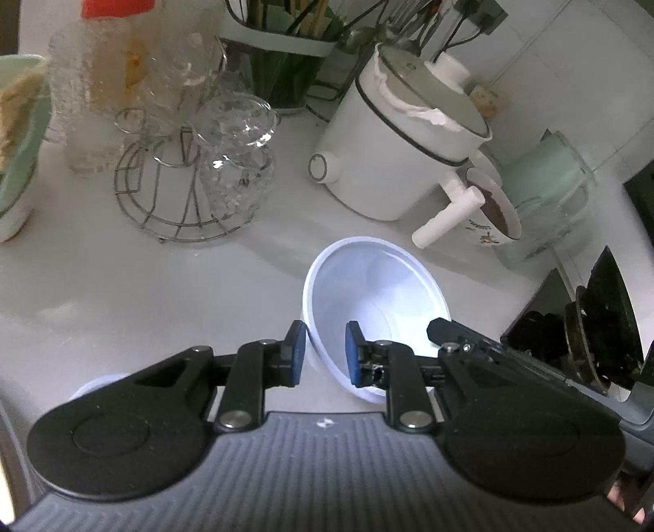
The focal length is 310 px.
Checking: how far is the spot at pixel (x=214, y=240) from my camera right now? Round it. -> Approx. 0.29 meters
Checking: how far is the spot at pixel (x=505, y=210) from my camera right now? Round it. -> Approx. 0.51 meters
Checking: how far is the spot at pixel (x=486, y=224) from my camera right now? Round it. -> Approx. 0.42 meters
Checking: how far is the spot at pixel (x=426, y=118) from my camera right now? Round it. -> Approx. 0.26 meters
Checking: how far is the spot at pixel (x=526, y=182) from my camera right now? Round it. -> Approx. 0.52 meters
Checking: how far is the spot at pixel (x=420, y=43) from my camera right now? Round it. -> Approx. 0.39 meters
